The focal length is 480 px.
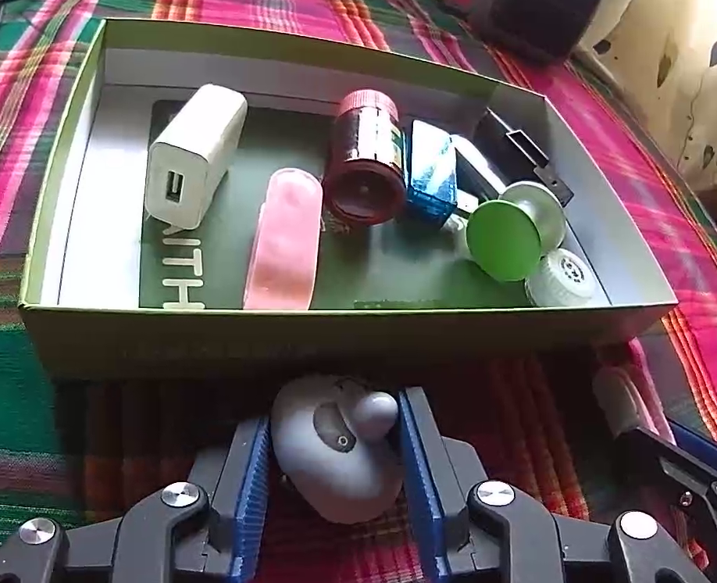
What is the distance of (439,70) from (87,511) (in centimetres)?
23.7

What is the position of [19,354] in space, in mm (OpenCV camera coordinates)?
(-95, 19, 110)

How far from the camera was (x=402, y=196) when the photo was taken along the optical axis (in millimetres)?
171

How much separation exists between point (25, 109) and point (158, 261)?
0.106 m

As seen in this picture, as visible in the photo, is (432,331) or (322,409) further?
(432,331)

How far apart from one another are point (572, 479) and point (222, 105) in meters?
0.178

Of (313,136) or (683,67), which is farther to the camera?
(683,67)

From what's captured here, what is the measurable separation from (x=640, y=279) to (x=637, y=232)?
0.073 feet

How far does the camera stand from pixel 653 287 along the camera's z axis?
195 mm

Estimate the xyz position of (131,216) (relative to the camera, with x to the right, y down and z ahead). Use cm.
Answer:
(-7.6, -2.5, 14.7)

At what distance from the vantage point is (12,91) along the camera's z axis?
6.36 inches

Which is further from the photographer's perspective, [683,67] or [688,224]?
[683,67]

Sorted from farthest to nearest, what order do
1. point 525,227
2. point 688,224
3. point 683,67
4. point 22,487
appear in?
point 683,67, point 688,224, point 525,227, point 22,487

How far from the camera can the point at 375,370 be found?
5.71 inches

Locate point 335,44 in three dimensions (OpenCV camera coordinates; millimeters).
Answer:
(-9, -113, 200)

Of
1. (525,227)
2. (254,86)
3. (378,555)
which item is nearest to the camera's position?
(378,555)

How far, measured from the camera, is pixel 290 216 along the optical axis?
139 mm

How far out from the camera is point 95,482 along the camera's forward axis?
0.333 ft

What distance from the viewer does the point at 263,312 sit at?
0.340 feet

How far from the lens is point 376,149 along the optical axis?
0.163 m

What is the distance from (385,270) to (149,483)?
0.108m

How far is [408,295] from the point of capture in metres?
0.172

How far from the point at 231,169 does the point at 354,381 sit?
10.0 cm
